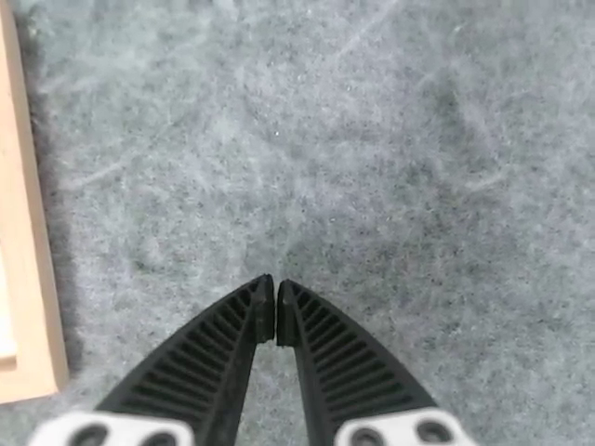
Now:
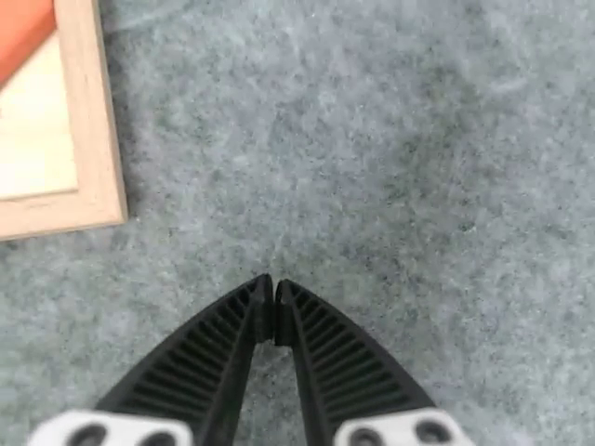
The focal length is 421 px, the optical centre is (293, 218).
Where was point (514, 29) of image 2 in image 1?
[492, 115]
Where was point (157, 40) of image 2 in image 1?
[127, 184]
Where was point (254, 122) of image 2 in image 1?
[227, 250]
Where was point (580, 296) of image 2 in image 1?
[577, 386]
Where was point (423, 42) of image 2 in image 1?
[393, 145]
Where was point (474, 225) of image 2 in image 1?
[460, 326]
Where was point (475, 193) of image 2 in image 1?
[459, 294]
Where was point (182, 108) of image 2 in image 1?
[157, 246]
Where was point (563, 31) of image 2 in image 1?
[549, 107]
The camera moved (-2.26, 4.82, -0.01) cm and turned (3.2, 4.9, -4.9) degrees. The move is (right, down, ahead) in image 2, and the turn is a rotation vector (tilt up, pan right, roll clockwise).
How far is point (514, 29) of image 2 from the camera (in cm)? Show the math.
Same point in image 1: (492, 115)
Lens distortion: small
Without the rotation = (492, 115) rotated by (-3.2, -4.9, 4.9) degrees = (454, 158)
Disparity in y = 158 − 29 = 129 px
Pixels from centre = 158 − 218 = -60 px
Depth = (focal length × move down − pixels from centre × move ahead) ÷ disparity = (421 × 4.82 − (-60) × (-0.01)) ÷ 129 = (2029.22 − 0.6) ÷ 129 = 2028.62 ÷ 129 = 15.7 cm
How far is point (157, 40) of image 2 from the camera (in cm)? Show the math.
Same point in image 1: (127, 184)
Lens distortion: small
Without the rotation = (127, 184) rotated by (-3.2, -4.9, 4.9) degrees = (87, 191)
Disparity in y = 191 − 40 = 151 px
Pixels from centre = 191 − 218 = -27 px
Depth = (focal length × move down − pixels from centre × move ahead) ÷ disparity = (421 × 4.82 − (-27) × (-0.01)) ÷ 151 = (2029.22 − 0.27) ÷ 151 = 2028.95 ÷ 151 = 13.4 cm
